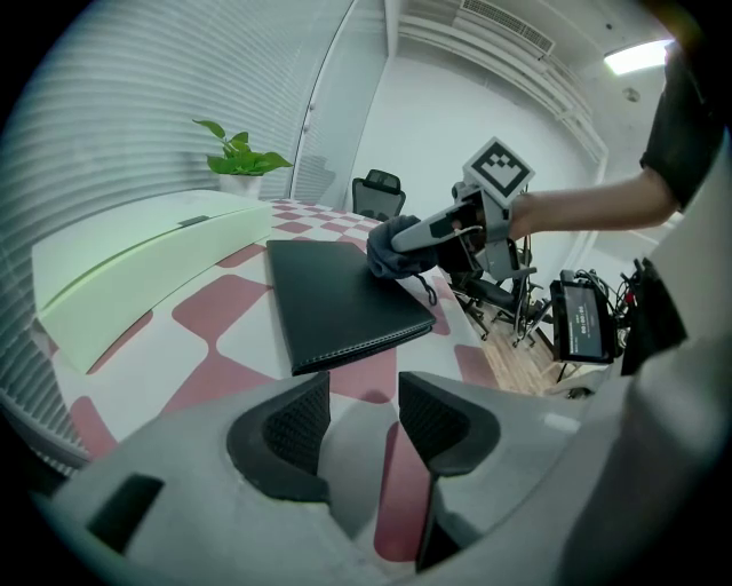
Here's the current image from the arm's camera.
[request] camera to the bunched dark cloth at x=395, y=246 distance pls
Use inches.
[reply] roughly 8.2 in
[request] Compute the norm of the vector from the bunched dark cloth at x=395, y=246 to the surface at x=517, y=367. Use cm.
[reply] roughly 208.5 cm
